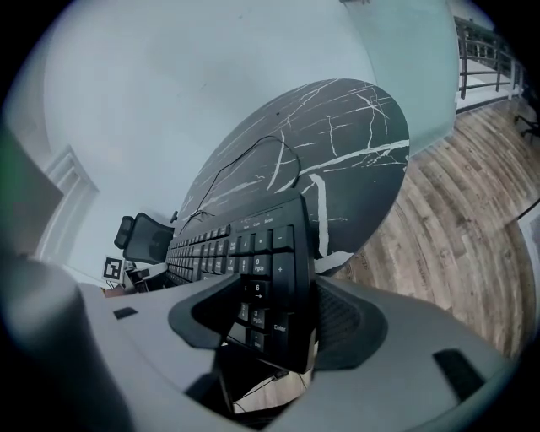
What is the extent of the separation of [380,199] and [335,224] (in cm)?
4.8

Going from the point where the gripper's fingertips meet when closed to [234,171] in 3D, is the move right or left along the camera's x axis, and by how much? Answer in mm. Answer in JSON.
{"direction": "left", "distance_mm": 90}

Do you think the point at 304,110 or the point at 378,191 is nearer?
the point at 378,191

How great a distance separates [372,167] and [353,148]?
0.040 m

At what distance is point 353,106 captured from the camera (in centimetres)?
16.5

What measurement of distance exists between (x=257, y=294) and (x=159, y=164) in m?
1.163

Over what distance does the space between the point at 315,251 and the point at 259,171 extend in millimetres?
181

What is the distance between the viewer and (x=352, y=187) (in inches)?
4.58

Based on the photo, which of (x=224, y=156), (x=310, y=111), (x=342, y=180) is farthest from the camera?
(x=224, y=156)

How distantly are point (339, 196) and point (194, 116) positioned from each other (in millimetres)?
847

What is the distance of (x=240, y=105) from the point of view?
534mm

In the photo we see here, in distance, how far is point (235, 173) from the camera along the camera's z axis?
29.9cm

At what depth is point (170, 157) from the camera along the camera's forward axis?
72.0cm

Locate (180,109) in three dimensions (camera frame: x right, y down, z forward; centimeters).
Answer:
(-50.4, -58.6, 49.3)

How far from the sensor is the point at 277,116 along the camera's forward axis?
1.100 ft

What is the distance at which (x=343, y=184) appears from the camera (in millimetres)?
123

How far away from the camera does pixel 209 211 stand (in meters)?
0.294

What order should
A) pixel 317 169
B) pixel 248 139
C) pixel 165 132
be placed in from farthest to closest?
pixel 165 132, pixel 248 139, pixel 317 169

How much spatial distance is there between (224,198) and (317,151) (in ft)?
0.684

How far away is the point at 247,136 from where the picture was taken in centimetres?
39.7

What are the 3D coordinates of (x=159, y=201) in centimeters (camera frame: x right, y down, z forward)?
(-115.8, -14.0, 105.4)

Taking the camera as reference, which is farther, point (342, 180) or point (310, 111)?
point (310, 111)

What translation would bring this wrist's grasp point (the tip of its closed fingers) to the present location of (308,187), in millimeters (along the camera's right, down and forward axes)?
(51, -86, 43)

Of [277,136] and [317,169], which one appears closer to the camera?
[317,169]

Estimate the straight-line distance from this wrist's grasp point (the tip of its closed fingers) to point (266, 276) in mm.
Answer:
13

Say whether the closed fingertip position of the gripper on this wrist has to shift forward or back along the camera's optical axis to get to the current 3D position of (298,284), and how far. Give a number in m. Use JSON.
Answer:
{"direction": "back", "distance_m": 0.023}

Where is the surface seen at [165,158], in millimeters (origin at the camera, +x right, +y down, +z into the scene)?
(-765, -409, 718)
